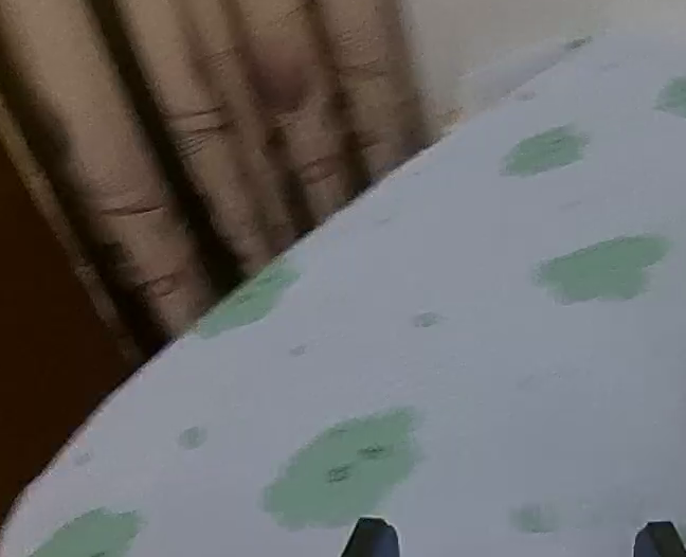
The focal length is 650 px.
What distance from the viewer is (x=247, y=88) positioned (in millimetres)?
655

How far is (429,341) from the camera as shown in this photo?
10.93 inches

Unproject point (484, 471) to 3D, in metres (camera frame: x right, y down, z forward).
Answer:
(0.048, 0.068, 0.216)

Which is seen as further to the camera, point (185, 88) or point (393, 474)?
point (185, 88)

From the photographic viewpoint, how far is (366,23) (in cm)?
67.3

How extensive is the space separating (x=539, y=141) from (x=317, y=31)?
35.5cm

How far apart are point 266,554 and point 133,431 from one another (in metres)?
0.10

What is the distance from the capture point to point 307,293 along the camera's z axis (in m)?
0.33

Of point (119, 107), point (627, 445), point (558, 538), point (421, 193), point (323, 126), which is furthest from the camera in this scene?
point (323, 126)

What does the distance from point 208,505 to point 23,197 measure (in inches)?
15.93

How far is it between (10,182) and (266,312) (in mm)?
339

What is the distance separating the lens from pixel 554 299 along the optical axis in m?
0.28

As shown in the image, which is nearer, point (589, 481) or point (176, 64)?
point (589, 481)

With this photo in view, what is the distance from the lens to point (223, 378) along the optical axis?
291 millimetres

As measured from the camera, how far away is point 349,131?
2.424ft

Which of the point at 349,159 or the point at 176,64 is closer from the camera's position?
the point at 176,64

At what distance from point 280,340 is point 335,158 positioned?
46.5cm

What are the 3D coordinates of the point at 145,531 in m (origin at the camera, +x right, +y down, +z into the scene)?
(-0.083, 0.095, 0.236)

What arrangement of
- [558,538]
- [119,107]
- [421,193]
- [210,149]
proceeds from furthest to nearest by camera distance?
[210,149] > [119,107] > [421,193] > [558,538]

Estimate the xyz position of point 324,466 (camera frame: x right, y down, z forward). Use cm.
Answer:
(-0.8, 6.9, 23.7)

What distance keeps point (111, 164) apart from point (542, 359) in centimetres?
45.5

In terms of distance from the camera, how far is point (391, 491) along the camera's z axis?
22.0 cm

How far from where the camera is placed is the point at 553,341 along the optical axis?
260mm
